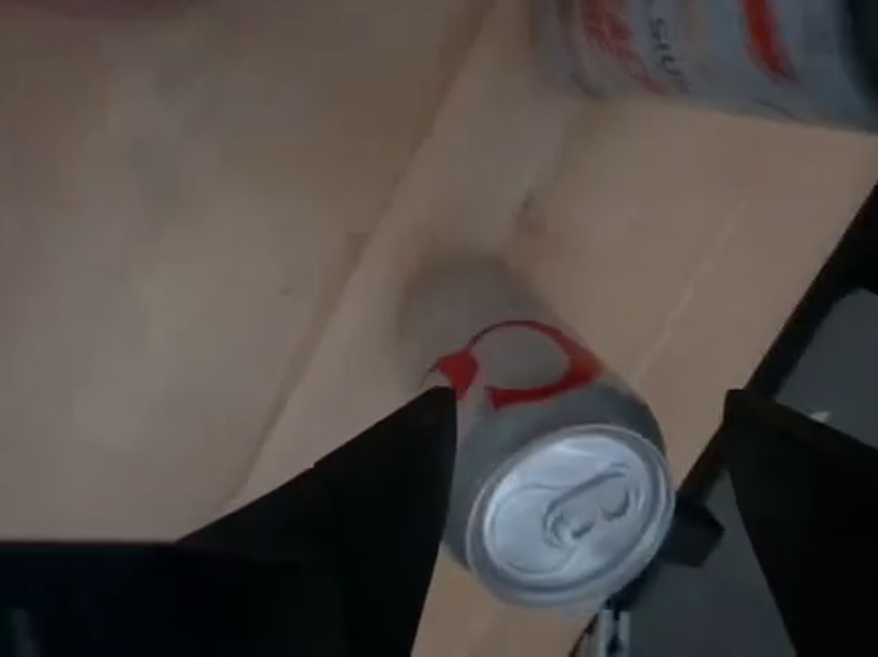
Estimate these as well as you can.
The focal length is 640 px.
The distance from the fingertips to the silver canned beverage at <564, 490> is two inches.
